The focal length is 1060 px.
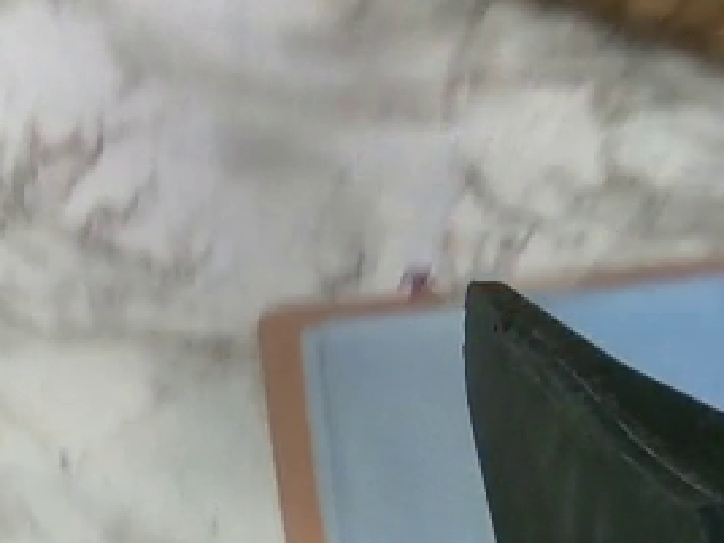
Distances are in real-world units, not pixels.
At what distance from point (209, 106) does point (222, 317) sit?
69 millimetres

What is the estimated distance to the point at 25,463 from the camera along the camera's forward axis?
0.377 m

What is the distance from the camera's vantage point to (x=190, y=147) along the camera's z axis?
13.66 inches

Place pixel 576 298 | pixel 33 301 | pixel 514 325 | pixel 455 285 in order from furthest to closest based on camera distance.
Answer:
pixel 33 301
pixel 455 285
pixel 576 298
pixel 514 325

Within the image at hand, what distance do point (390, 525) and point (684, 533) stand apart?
25.3 cm

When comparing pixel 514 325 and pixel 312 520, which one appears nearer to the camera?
pixel 514 325

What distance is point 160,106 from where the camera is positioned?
0.350 meters

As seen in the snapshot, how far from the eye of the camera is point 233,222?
0.343 m

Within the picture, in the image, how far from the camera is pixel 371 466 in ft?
1.060

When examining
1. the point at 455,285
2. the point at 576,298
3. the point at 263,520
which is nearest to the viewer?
the point at 576,298

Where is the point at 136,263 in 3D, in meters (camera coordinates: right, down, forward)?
(-0.077, -0.003, 0.357)

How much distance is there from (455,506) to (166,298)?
0.377 ft

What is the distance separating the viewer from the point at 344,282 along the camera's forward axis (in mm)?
331

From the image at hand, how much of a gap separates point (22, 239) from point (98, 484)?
9.1cm

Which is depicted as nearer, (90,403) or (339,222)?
(339,222)

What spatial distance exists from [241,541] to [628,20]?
0.200m

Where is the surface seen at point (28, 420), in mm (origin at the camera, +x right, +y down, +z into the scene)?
(-120, 53, 376)

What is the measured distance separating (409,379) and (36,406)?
0.141 metres

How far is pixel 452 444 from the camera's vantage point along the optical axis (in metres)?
0.317

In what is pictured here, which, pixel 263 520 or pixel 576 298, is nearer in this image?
pixel 576 298

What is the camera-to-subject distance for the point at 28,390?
37.5 centimetres

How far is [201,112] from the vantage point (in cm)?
34.5

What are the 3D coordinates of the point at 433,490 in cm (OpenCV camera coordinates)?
(2.0, 6.3, 31.8)
